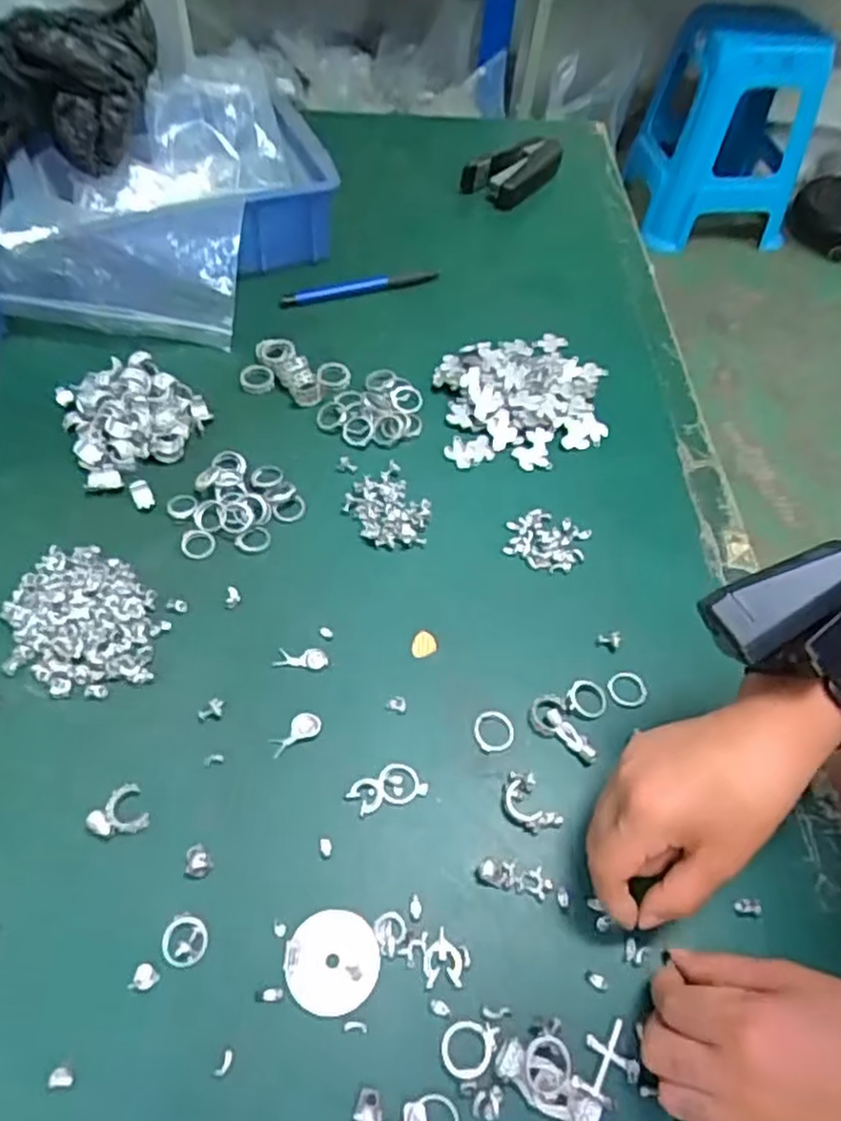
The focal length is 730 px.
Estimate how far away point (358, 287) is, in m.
0.64
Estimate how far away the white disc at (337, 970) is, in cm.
33.9
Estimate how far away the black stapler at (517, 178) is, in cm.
76.5
